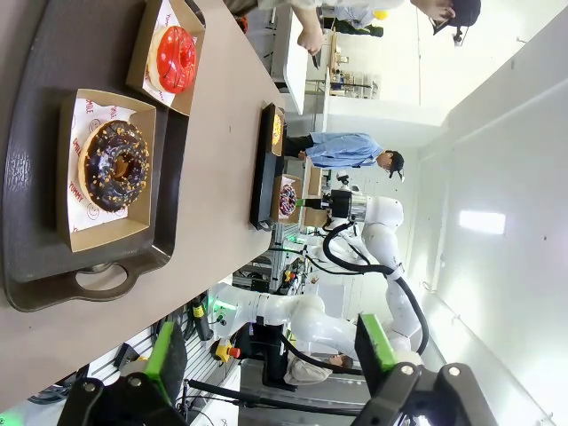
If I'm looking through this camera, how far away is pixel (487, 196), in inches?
112.2 in
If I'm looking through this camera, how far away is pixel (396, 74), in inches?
177.4 in
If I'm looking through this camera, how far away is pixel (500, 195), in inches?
101.5 in
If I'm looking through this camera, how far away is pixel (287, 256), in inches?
108.1 in
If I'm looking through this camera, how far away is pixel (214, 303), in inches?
42.7 in
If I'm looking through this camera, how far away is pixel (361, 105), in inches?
179.6 in
